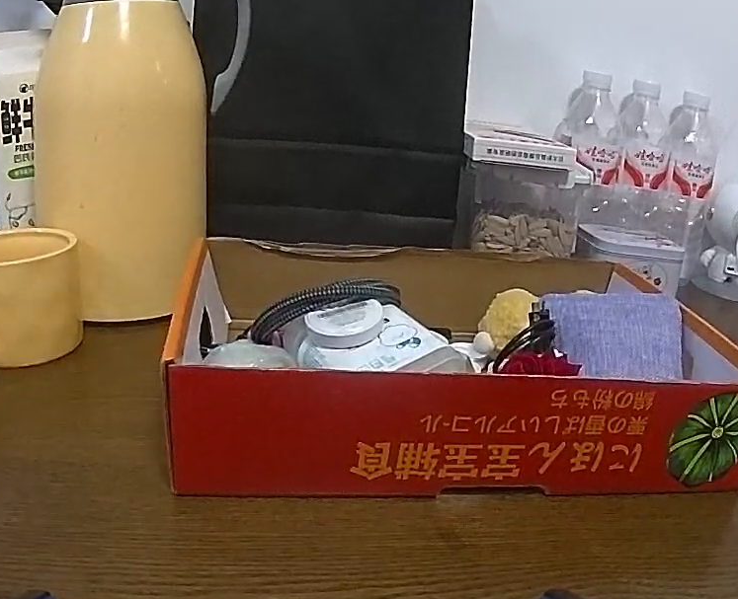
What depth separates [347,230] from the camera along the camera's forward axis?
2.298 feet

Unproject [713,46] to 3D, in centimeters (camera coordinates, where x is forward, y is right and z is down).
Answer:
(78.0, 41.2, -31.3)

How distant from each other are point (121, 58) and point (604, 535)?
0.446 metres

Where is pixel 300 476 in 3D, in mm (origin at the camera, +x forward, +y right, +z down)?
(345, -32, 84)

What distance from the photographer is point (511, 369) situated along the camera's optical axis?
403 mm

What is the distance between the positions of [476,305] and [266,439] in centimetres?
27.9

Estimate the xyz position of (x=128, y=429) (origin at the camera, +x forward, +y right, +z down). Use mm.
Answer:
(402, -137, 73)

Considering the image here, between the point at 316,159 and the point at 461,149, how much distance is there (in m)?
0.135

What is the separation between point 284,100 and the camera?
667mm

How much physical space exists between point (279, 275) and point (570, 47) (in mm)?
457

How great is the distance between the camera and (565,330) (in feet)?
1.544

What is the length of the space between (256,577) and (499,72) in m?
0.638

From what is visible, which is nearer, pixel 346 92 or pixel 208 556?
pixel 208 556

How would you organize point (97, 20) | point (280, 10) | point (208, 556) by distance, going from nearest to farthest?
point (208, 556) → point (97, 20) → point (280, 10)

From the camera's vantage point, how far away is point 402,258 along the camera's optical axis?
555 millimetres

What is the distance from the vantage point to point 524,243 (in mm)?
702

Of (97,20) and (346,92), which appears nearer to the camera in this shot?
(97,20)

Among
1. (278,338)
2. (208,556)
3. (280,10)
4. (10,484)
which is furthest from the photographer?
(280,10)

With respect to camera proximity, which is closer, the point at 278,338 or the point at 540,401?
the point at 540,401

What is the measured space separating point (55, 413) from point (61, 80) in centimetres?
25.1

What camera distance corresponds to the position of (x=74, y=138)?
0.505 m

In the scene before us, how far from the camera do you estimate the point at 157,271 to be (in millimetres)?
552

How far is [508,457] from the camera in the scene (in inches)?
14.07
